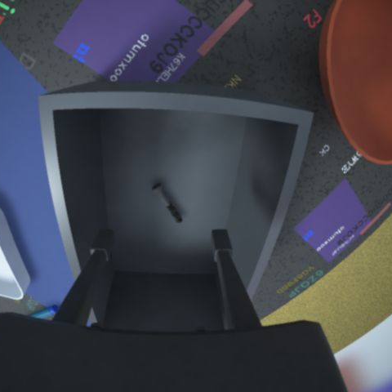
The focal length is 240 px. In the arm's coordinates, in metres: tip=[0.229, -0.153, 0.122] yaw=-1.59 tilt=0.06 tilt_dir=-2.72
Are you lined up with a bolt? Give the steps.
Bolt: pixel (166, 201)
Spot straight below the gripper: (164, 182)
Error right in the picture: about 0.001 m
Error up in the picture: about -0.015 m
Picture right, in the arm's axes = (cos(yaw), sin(yaw)) = (cos(-1.59), sin(-1.59)) = (-0.019, -1.000)
Picture up, in the arm's axes = (-sin(yaw), cos(yaw)) = (1.000, -0.019)
Move = error right * picture right + error up * picture up = 0.001 * (-0.019, -1.000) + (-0.015) * (1.000, -0.019) = (-0.015, -0.001) m
New position = tip + move = (0.229, -0.153) + (-0.015, -0.001) = (0.214, -0.154) m
Distance to move = sqrt((-0.015)^2 + (-0.001)^2) = 0.015 m
Lined up (within 0.02 m)? 0.015 < 0.02, so yes
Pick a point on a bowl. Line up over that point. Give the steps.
Bowl: pixel (382, 75)
Spot straight below the gripper: (164, 182)
Error right in the picture: about 0.203 m
Error up in the picture: about 0.111 m
Picture right, in the arm's axes = (cos(yaw), sin(yaw)) = (cos(-1.59), sin(-1.59)) = (-0.019, -1.000)
Picture up, in the arm's axes = (-sin(yaw), cos(yaw)) = (1.000, -0.019)
Move = error right * picture right + error up * picture up = 0.203 * (-0.019, -1.000) + 0.111 * (1.000, -0.019) = (0.107, -0.205) m
New position = tip + move = (0.229, -0.153) + (0.107, -0.205) = (0.336, -0.358) m
Distance to move = sqrt(0.107^2 + (-0.205)^2) = 0.231 m
Lined up before the move (within 0.02 m)? 0.231 >= 0.02, so no
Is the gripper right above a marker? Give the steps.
Marker: pixel (45, 312)
Spot straight below the gripper: (164, 182)
Error right in the picture: about -0.187 m
Error up in the picture: about -0.202 m
Picture right, in the arm's axes = (cos(yaw), sin(yaw)) = (cos(-1.59), sin(-1.59)) = (-0.019, -1.000)
Picture up, in the arm's axes = (-sin(yaw), cos(yaw)) = (1.000, -0.019)
Move = error right * picture right + error up * picture up = -0.187 * (-0.019, -1.000) + (-0.202) * (1.000, -0.019) = (-0.198, 0.191) m
New position = tip + move = (0.229, -0.153) + (-0.198, 0.191) = (0.031, 0.038) m
Distance to move = sqrt((-0.198)^2 + 0.191^2) = 0.275 m
Lined up (within 0.02 m)? 0.275 >= 0.02, so no
